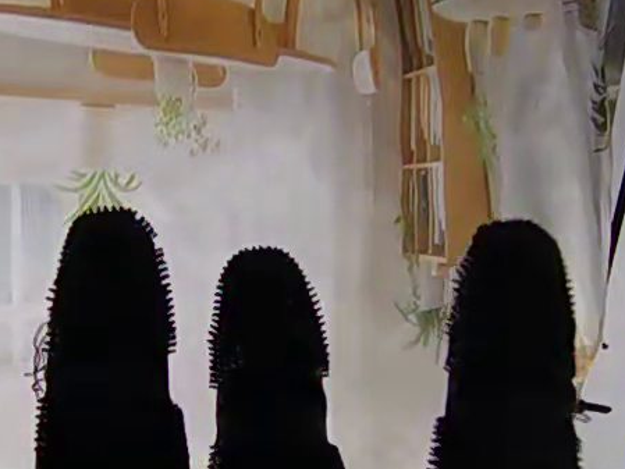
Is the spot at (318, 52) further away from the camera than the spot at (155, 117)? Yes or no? Yes.
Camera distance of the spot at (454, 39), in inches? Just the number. 43.3
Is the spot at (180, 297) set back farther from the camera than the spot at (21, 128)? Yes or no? Yes.
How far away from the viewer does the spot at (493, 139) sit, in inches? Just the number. 47.7
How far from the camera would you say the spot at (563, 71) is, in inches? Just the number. 52.4
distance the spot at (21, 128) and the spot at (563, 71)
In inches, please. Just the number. 39.8
